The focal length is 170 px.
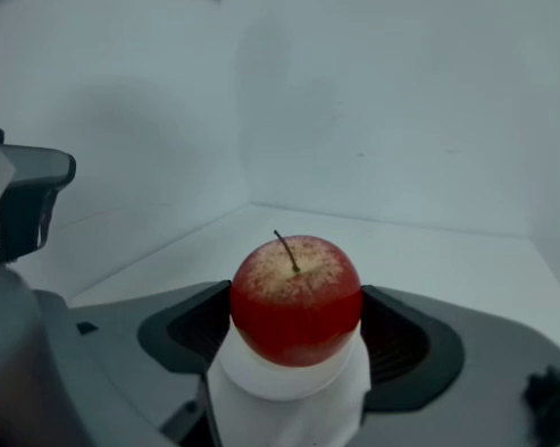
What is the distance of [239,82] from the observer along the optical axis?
43.3 cm

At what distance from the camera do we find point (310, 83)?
30.7 cm

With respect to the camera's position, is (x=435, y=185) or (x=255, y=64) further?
(x=255, y=64)

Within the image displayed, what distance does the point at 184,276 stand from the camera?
323 mm

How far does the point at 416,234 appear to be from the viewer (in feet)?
0.94

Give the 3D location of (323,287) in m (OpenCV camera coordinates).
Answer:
(0.018, 0.028, 0.071)

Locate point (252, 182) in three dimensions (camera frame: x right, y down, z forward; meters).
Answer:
(-0.097, -0.144, 0.587)

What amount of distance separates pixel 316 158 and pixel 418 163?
0.23 metres

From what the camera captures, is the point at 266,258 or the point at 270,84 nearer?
the point at 266,258

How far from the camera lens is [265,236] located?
41.0cm

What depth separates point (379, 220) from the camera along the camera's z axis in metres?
0.35

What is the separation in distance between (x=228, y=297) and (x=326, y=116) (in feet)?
1.26

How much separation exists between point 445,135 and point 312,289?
34.9 centimetres

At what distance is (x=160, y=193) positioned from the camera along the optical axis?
1.407ft

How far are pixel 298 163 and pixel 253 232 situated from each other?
0.698 ft

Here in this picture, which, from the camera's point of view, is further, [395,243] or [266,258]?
[395,243]

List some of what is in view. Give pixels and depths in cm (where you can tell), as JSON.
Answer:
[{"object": "apple", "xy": [294, 298], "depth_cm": 6.8}, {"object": "plate", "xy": [293, 391]}]

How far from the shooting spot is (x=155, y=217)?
0.43 m
